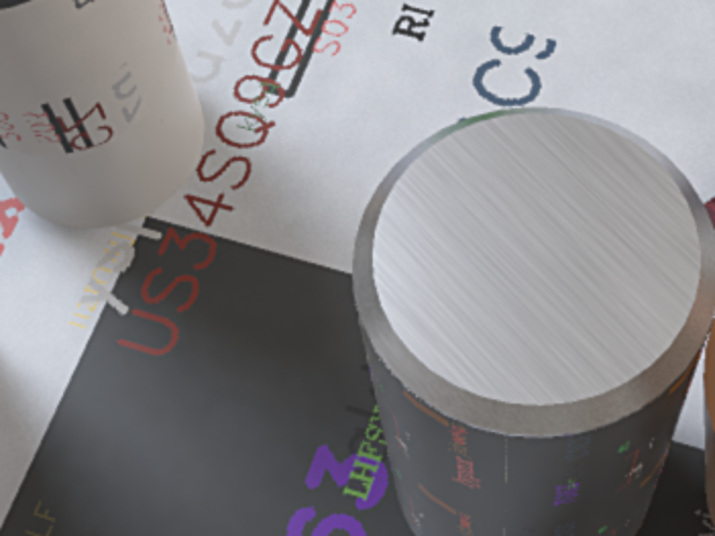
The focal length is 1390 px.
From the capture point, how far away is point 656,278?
24.0 centimetres

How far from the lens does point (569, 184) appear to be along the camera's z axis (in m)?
0.25

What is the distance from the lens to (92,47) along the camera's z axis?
0.33 meters

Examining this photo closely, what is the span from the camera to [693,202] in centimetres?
24.8

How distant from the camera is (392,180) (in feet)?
0.84

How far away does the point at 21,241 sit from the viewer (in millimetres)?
396

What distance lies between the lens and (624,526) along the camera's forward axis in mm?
310

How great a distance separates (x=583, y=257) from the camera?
243 mm

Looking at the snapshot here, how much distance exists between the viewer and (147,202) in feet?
1.29
